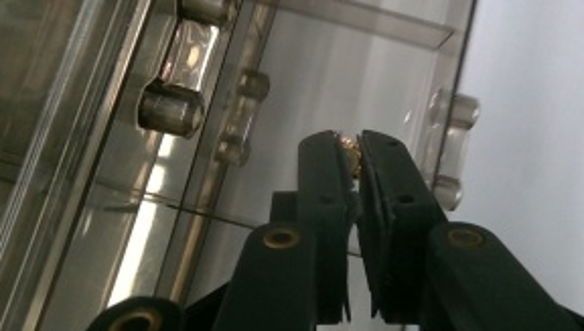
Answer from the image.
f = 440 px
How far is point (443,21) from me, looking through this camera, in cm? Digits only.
18

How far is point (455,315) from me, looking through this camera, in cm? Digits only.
6

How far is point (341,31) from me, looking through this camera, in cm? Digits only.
18

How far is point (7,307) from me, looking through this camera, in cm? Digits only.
8

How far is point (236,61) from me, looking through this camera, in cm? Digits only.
16

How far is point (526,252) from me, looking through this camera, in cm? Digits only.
17

